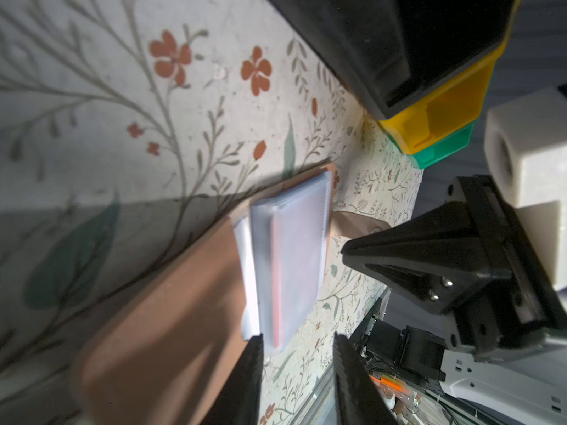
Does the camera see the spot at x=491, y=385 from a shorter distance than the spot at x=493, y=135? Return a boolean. False
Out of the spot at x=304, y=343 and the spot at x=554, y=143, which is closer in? The spot at x=554, y=143
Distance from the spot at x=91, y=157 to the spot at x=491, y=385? 506mm
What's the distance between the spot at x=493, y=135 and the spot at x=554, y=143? 27mm
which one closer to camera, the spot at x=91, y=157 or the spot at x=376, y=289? The spot at x=91, y=157
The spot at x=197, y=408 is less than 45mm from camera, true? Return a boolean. False
